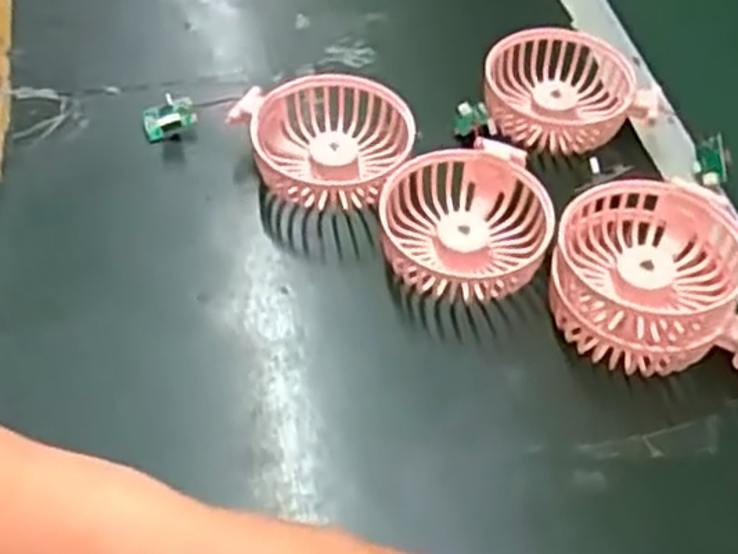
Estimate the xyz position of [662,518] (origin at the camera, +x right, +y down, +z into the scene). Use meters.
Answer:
(0.128, 0.106, 0.388)

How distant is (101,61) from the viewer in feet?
1.858

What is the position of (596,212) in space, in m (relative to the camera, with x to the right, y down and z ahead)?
(0.116, -0.033, 0.456)

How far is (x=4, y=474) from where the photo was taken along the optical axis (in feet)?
0.967

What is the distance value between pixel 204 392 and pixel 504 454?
14.5 cm

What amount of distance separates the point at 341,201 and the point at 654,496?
22.5 centimetres

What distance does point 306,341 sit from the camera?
44.9cm

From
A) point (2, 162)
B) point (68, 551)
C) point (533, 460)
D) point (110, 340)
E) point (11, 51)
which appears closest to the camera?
point (68, 551)

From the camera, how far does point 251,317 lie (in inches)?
17.96

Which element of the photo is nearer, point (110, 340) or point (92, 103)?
point (110, 340)

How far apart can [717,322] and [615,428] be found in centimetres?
6.9

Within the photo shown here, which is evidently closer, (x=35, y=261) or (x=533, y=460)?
(x=533, y=460)

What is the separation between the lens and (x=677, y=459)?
1.343 feet

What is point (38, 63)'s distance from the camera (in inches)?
22.34

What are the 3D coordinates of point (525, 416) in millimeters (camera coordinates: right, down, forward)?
(74, 66, 421)

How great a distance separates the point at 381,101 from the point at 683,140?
19.8 cm

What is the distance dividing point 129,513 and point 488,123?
1.090 ft

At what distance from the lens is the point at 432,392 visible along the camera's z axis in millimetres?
428

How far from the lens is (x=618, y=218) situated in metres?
0.460

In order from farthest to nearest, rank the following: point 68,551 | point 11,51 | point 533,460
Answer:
point 11,51, point 533,460, point 68,551

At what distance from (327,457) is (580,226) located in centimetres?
17.2

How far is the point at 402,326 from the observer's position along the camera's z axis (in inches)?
18.03

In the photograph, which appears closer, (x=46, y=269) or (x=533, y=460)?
(x=533, y=460)
